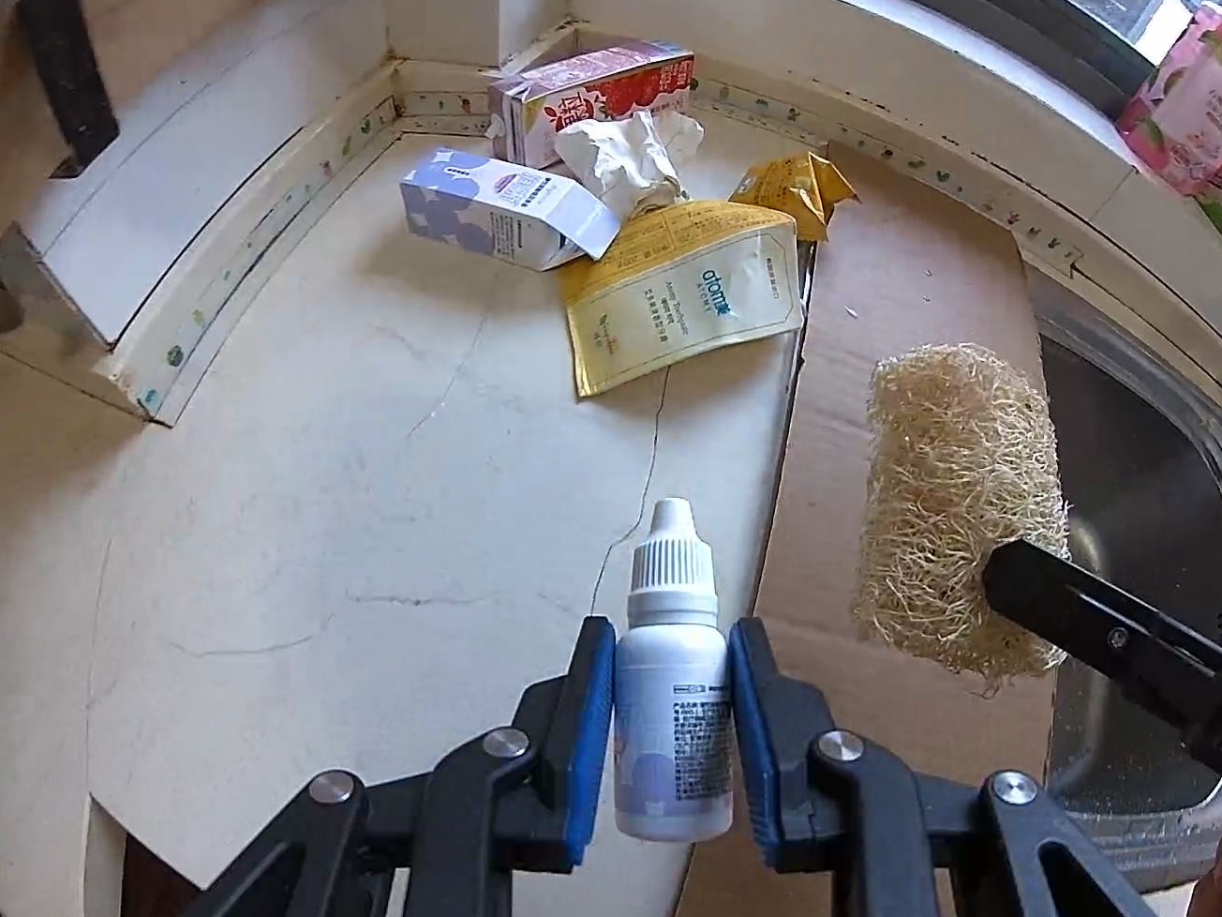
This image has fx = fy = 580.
Of the pale countertop seen at (310, 532) and the yellow pouch seen at (690, 307), the one with the larger depth is the yellow pouch.
The small white dropper bottle seen at (673, 700) has a width of 2.2cm.
Along the camera's viewing axis, the small yellow wrapper seen at (793, 189) is 26.0cm out.
From the camera's viewpoint, the farther of the purple-and-white carton seen at (498, 217) and the red-printed carton seen at (615, 96) is the red-printed carton.
